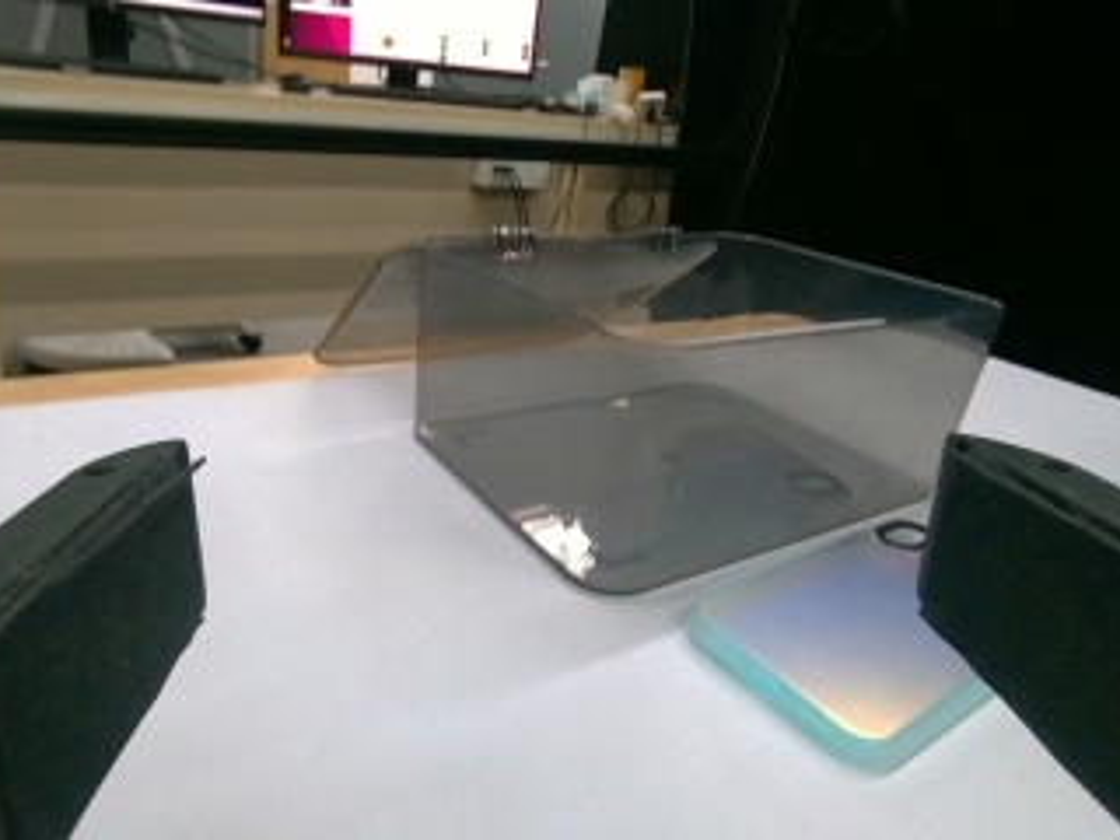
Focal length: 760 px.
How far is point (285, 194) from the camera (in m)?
1.421
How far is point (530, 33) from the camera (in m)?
1.831
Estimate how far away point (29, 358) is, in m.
1.334
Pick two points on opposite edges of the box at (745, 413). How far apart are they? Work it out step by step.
Physical size ≈ 25.4 cm
Edges: (418, 413), (960, 413)
Size in the image = 960 − 418 = 542 px
